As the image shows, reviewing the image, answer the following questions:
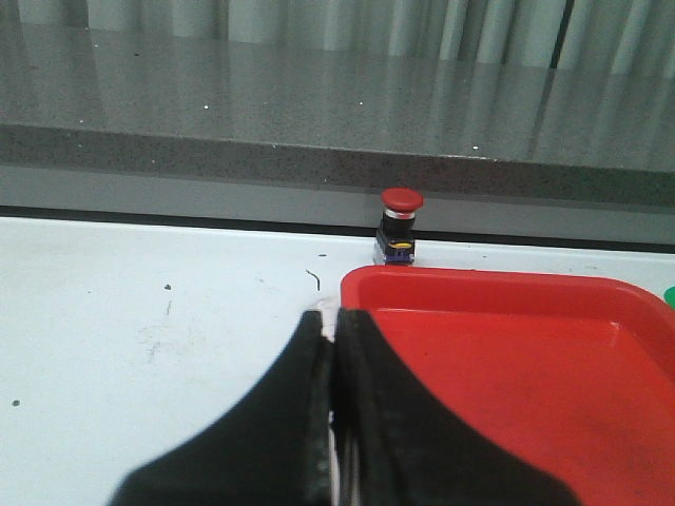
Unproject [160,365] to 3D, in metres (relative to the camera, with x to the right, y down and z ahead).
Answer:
(-0.121, 0.092, 0.354)

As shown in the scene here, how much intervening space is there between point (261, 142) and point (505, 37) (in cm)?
70.6

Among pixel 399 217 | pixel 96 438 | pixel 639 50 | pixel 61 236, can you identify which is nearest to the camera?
pixel 96 438

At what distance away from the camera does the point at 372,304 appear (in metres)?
0.425

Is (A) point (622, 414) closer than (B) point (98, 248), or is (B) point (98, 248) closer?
(A) point (622, 414)

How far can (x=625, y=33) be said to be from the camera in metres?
1.020

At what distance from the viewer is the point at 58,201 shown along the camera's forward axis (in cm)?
52.8

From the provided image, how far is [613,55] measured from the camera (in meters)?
1.057

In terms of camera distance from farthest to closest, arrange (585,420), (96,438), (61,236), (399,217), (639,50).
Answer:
(639,50), (61,236), (399,217), (585,420), (96,438)

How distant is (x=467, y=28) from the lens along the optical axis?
3.300ft

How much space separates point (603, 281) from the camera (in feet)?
1.450

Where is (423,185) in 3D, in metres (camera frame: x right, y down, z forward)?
(0.087, -0.046, 0.528)

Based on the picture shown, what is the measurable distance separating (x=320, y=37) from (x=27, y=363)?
83.5 cm

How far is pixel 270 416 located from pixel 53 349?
13.55 inches

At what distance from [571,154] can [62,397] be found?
1.677 ft

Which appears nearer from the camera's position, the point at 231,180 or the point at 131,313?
the point at 131,313

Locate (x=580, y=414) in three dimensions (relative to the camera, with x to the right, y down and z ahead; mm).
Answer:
(159, 122, 342)

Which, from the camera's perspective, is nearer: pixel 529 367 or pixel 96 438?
pixel 96 438

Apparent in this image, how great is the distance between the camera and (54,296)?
412 mm

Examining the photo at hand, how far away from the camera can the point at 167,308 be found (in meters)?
0.410

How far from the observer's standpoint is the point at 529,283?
0.432 meters

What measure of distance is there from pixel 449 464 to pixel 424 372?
31.3 cm

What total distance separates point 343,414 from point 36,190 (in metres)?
0.524
